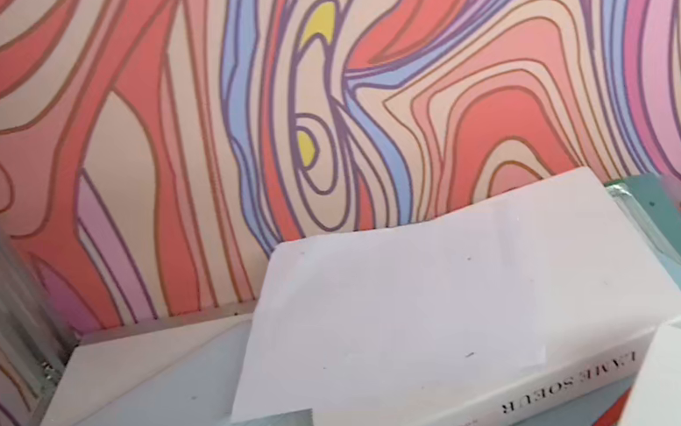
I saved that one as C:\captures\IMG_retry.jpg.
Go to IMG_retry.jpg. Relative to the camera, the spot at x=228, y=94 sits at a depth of 0.508 m.
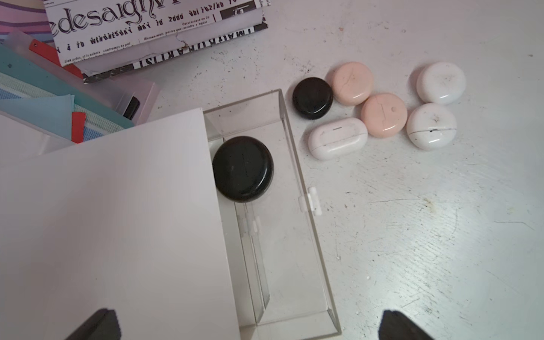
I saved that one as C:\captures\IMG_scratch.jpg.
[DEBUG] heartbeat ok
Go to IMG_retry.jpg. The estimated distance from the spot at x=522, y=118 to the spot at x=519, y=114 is 0.005 m.
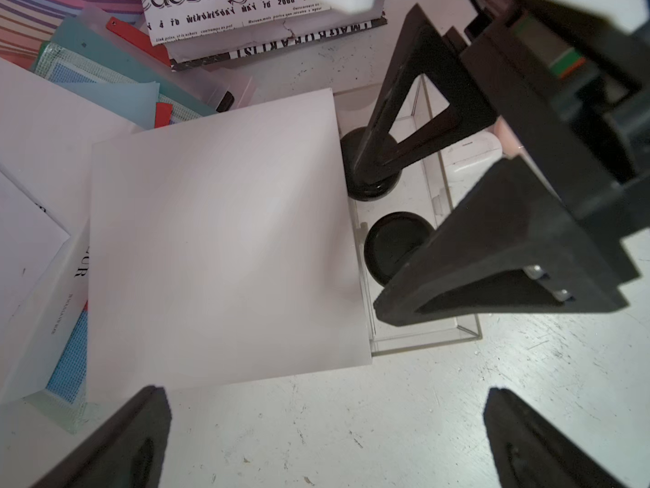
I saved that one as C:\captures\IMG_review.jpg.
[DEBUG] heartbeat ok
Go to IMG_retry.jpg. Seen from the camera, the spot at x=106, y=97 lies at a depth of 0.510 m.
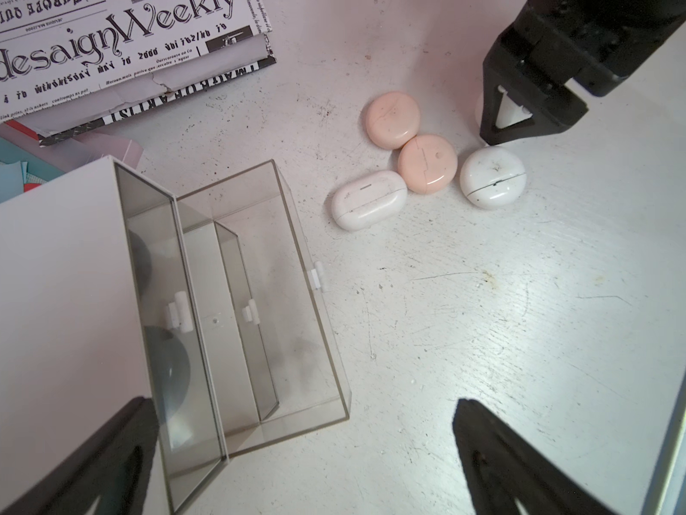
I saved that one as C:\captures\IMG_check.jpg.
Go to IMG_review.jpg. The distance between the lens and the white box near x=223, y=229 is 0.188 m.
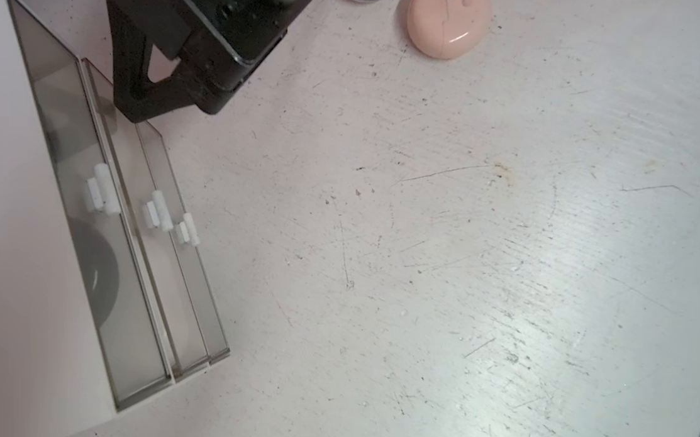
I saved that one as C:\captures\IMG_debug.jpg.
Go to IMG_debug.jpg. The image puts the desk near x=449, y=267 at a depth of 0.274 m.
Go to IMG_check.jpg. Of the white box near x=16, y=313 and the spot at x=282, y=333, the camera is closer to the white box near x=16, y=313.
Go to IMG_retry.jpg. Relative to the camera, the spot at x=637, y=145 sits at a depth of 0.532 m.
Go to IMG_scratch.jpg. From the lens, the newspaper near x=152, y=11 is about 0.299 m away.
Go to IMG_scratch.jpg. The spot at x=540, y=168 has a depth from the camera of 0.288 m.
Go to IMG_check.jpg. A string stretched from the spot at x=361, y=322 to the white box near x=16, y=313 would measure 0.216 m.
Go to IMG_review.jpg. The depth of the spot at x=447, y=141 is 0.170 m.
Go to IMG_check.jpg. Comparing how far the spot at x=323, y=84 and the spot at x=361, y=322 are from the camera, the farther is the spot at x=323, y=84.
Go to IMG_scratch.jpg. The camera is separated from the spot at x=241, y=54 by 0.352 m.
